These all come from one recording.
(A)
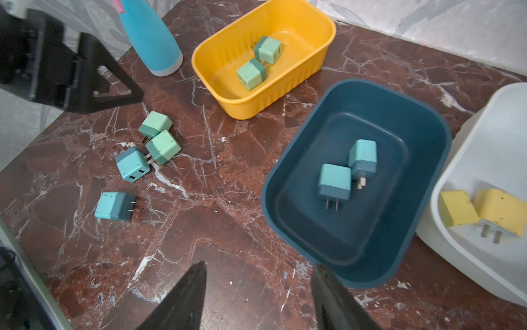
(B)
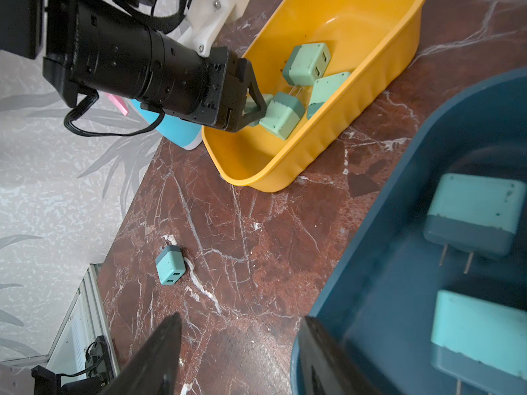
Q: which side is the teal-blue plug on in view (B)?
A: left
